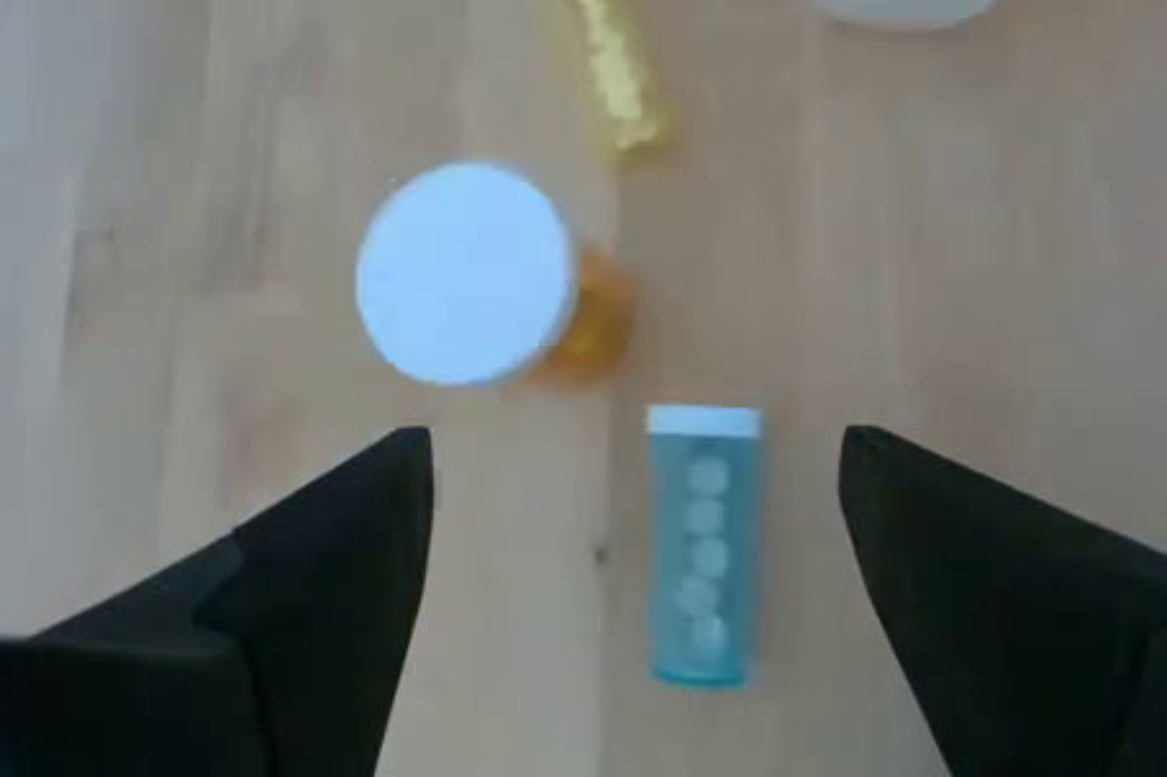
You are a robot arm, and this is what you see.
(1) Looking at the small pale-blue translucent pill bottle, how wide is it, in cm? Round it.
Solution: 2 cm.
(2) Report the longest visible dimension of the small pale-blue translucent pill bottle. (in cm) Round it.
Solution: 6 cm.
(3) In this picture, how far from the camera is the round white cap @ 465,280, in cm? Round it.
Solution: 16 cm.
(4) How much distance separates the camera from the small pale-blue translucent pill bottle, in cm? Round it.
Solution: 18 cm.
